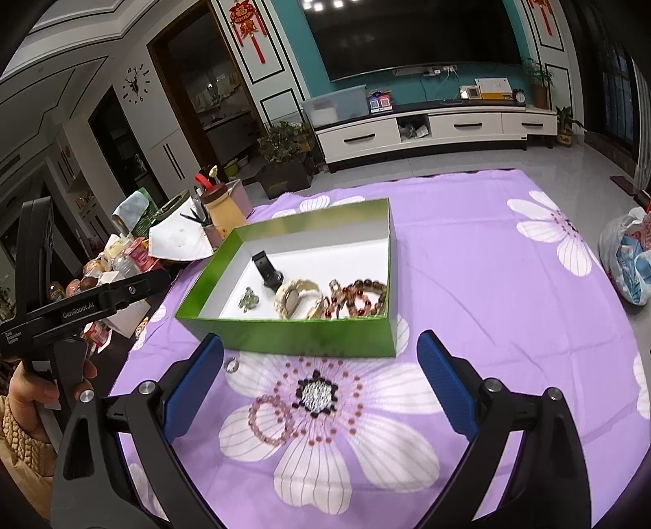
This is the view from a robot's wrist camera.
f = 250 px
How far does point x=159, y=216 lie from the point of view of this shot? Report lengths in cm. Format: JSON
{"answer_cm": 59.0}
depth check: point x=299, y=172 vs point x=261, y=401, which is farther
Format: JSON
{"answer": "point x=299, y=172"}
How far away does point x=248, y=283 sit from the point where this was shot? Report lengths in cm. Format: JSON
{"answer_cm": 41.5}
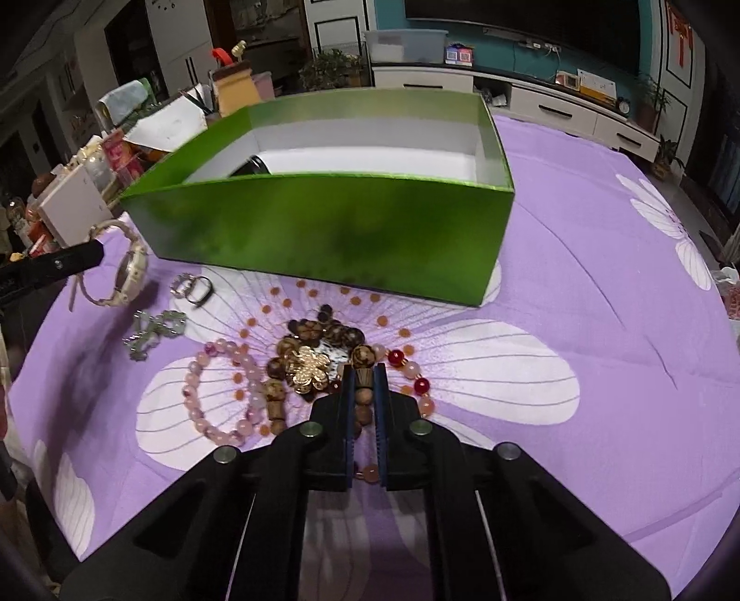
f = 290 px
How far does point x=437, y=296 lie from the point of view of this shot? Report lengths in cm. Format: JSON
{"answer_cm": 15.3}
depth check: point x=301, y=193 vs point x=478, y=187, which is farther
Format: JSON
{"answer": "point x=301, y=193"}
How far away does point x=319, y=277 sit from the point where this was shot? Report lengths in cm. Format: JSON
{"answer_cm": 16.9}
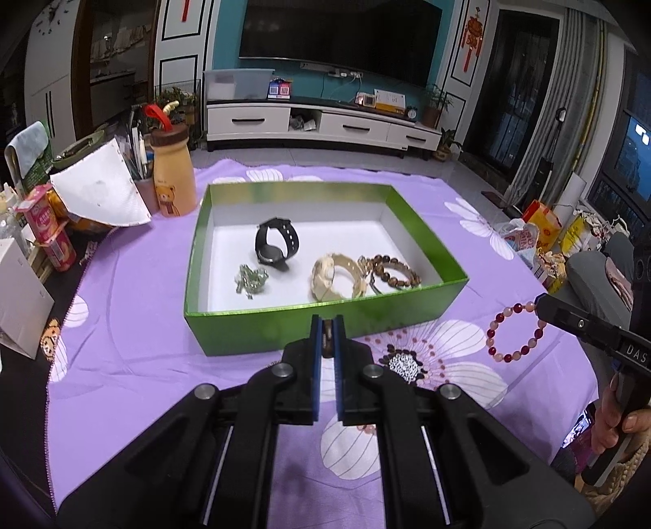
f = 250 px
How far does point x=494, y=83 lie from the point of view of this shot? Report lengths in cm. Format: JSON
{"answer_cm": 183.3}
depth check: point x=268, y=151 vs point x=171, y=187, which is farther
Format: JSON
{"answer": "point x=268, y=151"}
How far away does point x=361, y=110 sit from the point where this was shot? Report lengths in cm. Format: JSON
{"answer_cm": 171.0}
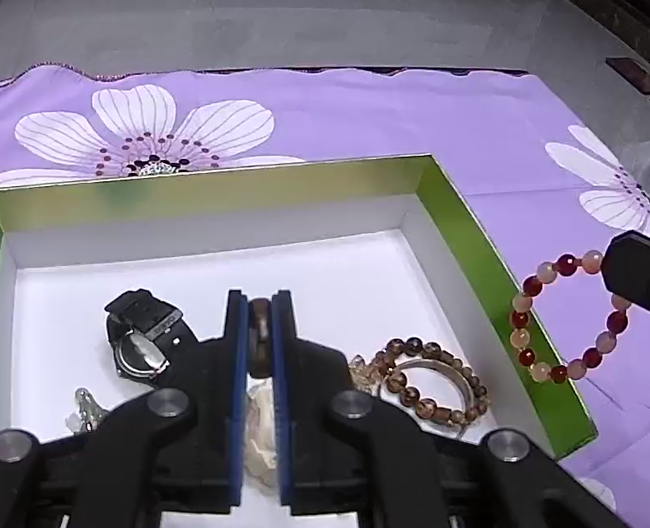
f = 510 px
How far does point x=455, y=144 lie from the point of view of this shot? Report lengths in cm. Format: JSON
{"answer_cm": 46.3}
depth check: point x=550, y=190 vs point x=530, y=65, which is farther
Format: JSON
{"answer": "point x=530, y=65"}
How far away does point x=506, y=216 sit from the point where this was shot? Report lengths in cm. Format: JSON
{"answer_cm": 41.2}
